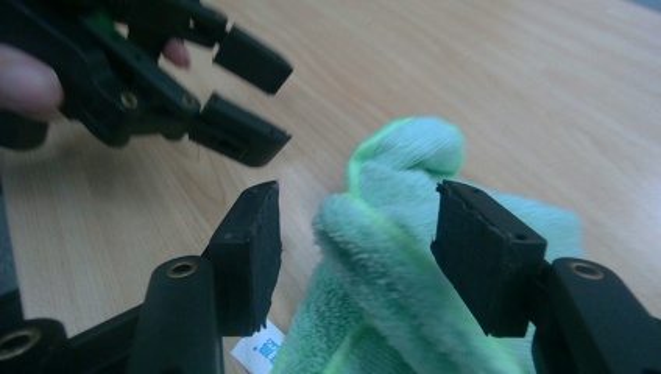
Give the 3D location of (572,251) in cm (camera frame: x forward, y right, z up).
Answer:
(17.2, 12.4, -3.3)

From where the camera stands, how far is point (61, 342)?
0.177 ft

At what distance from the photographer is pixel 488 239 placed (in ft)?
0.244

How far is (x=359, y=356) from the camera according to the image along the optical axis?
5.51 inches

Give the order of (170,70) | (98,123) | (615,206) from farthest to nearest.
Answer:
1. (170,70)
2. (615,206)
3. (98,123)

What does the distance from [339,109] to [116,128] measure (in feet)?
0.520

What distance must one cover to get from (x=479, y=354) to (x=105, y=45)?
0.159 m

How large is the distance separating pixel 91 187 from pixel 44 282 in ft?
0.188

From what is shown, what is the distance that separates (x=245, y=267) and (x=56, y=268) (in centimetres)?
15.3

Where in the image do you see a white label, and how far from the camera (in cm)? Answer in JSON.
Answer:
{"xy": [262, 346], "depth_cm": 14.6}

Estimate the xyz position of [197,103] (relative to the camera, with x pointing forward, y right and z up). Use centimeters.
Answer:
(13.3, -5.2, 3.3)

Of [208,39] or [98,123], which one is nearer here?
[98,123]

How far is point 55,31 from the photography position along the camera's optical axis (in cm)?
10.6

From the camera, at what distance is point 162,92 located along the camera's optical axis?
12.5cm

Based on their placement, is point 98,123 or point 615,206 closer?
point 98,123

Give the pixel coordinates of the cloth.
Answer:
(396, 226)

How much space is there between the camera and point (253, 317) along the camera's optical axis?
71 millimetres

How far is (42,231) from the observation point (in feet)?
0.580

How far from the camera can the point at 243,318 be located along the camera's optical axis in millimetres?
71
